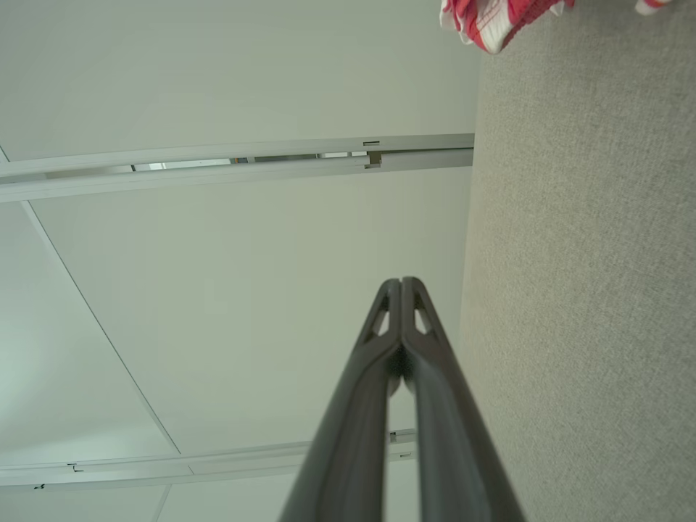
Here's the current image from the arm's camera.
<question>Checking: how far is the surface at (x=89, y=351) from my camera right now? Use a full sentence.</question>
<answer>The camera sees the surface at (x=89, y=351) at a depth of 105.7 cm.</answer>
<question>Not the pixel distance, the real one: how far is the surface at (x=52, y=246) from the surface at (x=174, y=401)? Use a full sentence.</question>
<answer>The real-world distance between the surface at (x=52, y=246) and the surface at (x=174, y=401) is approximately 58.8 cm.</answer>
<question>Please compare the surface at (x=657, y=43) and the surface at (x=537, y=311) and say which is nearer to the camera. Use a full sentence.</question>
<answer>Between the surface at (x=657, y=43) and the surface at (x=537, y=311), the one more in the foreground is the surface at (x=657, y=43).</answer>
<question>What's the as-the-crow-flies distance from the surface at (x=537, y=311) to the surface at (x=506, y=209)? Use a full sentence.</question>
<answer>Measured in 3D, the distance from the surface at (x=537, y=311) to the surface at (x=506, y=209) is 9.9 cm.</answer>
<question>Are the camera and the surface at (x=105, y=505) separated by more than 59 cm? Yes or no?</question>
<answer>yes</answer>
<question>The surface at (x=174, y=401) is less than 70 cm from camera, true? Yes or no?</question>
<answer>no</answer>
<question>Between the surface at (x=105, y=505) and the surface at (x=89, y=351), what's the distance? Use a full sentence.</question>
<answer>The distance of the surface at (x=105, y=505) from the surface at (x=89, y=351) is about 65.6 cm.</answer>
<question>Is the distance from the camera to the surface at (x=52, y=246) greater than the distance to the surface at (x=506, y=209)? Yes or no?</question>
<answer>yes</answer>
